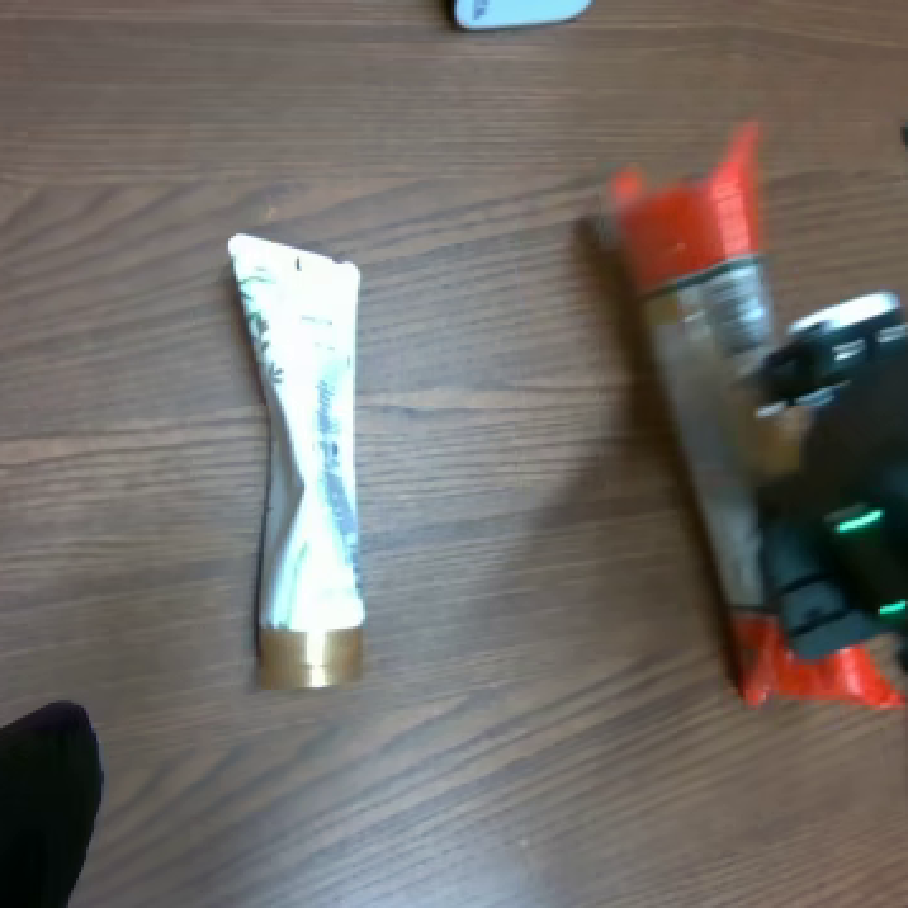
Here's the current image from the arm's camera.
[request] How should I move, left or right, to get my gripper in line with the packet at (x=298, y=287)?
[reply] left
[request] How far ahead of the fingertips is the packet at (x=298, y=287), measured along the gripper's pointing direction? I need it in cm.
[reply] 32.4
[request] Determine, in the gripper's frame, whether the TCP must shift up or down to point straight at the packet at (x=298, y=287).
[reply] down
